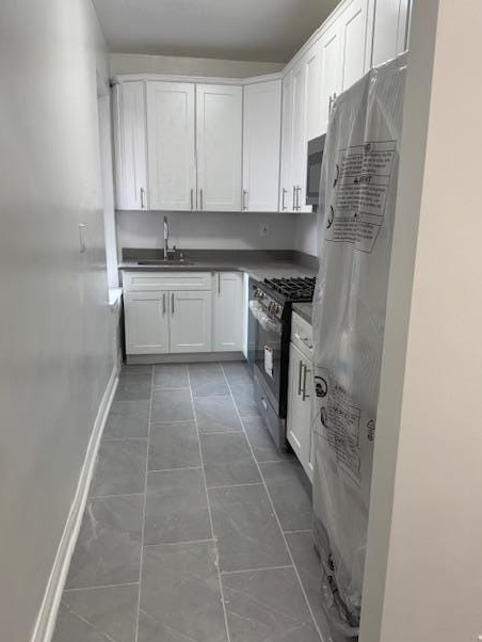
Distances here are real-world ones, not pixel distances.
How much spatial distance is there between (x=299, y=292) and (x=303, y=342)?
18.9 inches

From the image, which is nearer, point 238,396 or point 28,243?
point 28,243

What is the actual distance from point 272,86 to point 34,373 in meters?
3.42

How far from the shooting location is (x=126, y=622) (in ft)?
5.22

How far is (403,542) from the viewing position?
3.47ft

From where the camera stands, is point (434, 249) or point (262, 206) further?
point (262, 206)

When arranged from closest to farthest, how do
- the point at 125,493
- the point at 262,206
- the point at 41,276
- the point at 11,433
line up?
the point at 11,433 < the point at 41,276 < the point at 125,493 < the point at 262,206

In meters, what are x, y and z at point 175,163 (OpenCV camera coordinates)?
(-0.57, -1.37, 4.16)

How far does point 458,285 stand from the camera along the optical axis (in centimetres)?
93

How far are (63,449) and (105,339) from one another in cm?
143

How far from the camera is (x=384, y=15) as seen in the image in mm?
2142

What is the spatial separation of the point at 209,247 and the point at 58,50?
2720 mm

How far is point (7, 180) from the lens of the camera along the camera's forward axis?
127 cm

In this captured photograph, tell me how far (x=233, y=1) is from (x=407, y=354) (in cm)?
311

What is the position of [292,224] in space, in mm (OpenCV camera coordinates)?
(512, -955, 4729)

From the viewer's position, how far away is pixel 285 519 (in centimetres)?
214

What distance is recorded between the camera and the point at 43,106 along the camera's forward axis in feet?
5.60

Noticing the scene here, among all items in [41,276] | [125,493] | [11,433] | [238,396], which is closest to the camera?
[11,433]

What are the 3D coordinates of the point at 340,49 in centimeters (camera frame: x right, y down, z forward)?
(56, -152, 268)

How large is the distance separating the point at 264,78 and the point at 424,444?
3.79 meters

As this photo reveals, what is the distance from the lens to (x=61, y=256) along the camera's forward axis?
194 centimetres

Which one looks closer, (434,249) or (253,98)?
(434,249)

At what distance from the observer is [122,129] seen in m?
4.07
